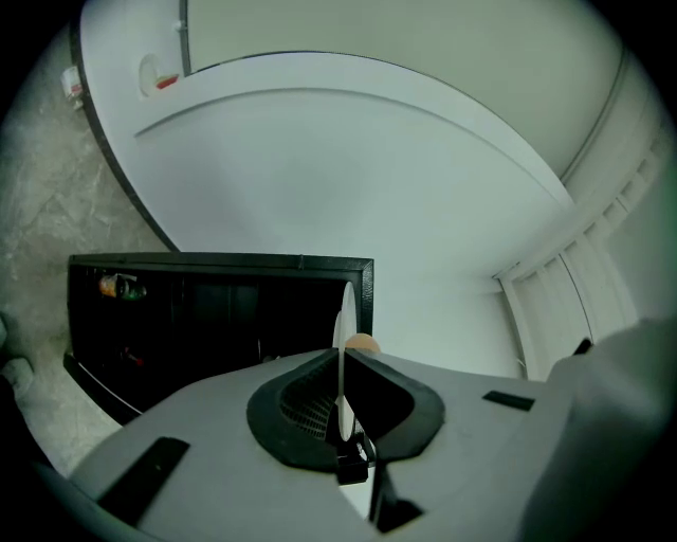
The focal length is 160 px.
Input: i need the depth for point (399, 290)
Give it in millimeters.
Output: From where the picture was taken, point (399, 290) is about 1122 mm away.
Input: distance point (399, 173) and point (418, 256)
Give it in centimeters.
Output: The segment joining point (399, 173) and point (418, 256) has a length of 56.6 cm.
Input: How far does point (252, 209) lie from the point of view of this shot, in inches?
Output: From the lens, point (252, 209) is about 22.1 in away.
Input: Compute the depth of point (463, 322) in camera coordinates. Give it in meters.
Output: The camera sees point (463, 322) at a depth of 1.064 m.
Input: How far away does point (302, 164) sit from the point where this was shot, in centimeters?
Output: Point (302, 164) appears at a camera distance of 45.3 cm.
